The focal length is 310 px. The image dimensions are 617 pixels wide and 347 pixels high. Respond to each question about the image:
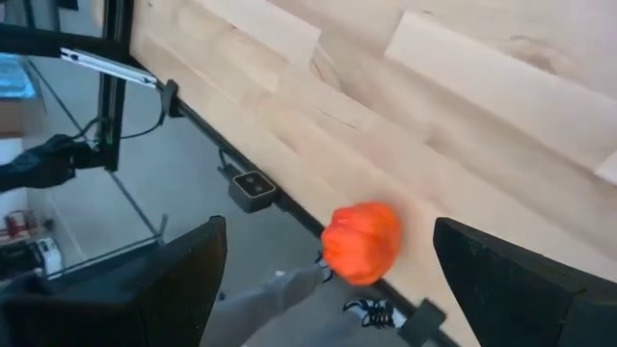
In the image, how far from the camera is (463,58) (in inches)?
10.23

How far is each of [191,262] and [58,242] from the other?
5.86 m

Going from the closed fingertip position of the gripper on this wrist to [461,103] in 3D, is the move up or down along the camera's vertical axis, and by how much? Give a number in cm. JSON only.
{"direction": "up", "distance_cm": 8.0}

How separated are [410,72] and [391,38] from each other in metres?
0.04

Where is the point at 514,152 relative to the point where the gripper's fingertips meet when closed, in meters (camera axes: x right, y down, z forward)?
(0.158, -0.037, 0.140)

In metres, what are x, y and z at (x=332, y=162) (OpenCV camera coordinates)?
(0.030, -0.015, 0.360)

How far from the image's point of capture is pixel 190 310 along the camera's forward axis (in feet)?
0.26

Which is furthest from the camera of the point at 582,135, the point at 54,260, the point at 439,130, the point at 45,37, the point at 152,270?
the point at 54,260

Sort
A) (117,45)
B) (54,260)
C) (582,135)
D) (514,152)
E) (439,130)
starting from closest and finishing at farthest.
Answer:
(582,135) → (514,152) → (439,130) → (117,45) → (54,260)

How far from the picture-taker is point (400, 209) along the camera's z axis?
0.32m

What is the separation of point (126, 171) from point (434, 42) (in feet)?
9.44

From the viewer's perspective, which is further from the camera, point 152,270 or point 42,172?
point 42,172

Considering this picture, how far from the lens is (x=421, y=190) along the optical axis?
0.989ft

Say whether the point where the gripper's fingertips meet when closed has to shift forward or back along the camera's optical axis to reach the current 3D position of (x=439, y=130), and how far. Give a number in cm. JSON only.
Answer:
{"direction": "forward", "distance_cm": 17.3}

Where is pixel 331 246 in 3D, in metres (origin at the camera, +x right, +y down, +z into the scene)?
(0.024, 0.066, 0.290)

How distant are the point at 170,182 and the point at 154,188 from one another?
25.3cm

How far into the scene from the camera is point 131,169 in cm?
256.6

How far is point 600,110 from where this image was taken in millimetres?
215

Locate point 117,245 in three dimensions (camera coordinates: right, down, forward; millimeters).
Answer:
(-1880, 695, 3086)

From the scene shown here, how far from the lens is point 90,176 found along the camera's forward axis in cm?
322.2

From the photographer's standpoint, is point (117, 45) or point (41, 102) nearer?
point (117, 45)

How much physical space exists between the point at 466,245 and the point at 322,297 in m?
1.47

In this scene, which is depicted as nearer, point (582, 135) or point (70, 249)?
point (582, 135)

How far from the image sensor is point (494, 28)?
0.796 feet

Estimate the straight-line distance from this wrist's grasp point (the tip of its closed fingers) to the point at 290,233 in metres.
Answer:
1.46

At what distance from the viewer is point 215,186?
1.87m

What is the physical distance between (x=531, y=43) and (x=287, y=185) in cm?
28.5
